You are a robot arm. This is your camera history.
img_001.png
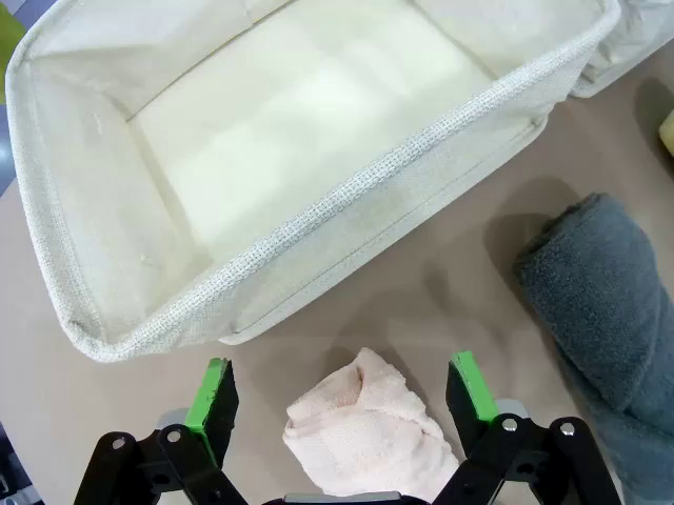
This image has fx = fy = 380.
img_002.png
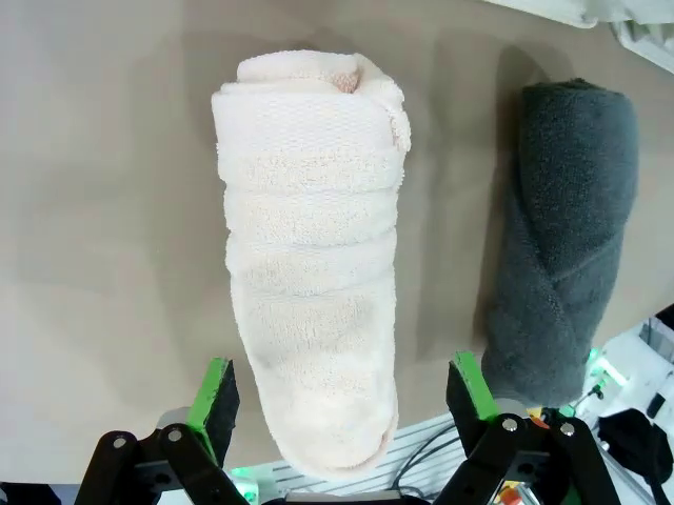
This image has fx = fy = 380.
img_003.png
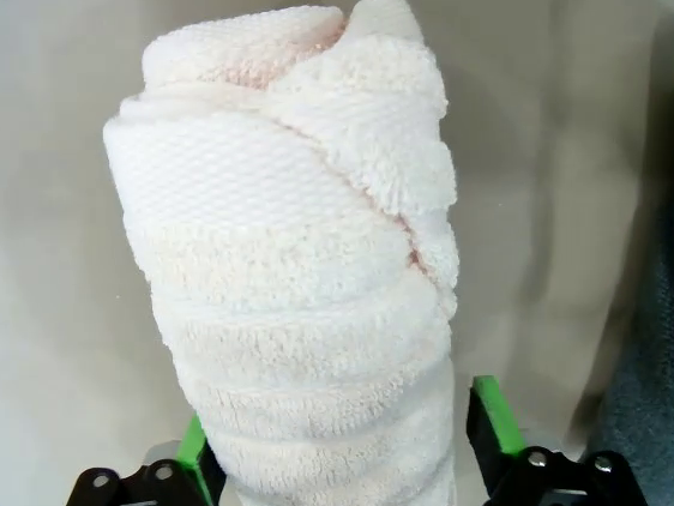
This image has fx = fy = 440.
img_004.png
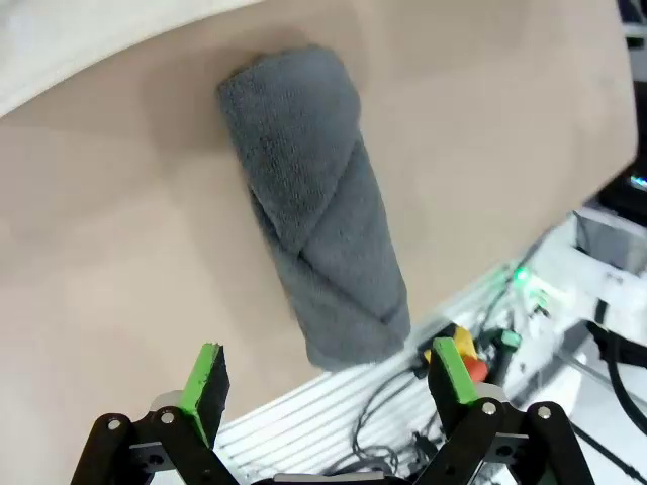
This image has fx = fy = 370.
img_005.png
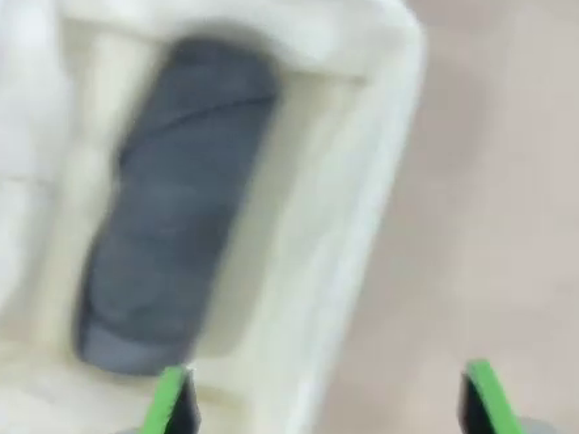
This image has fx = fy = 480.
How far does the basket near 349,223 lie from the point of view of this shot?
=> 213 millimeters
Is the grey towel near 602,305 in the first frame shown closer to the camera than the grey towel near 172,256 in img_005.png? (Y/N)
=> Y
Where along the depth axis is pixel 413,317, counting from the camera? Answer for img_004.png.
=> 336 millimeters
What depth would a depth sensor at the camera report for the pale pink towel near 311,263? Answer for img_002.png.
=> 141 millimeters
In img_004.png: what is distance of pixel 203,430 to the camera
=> 97 millimeters
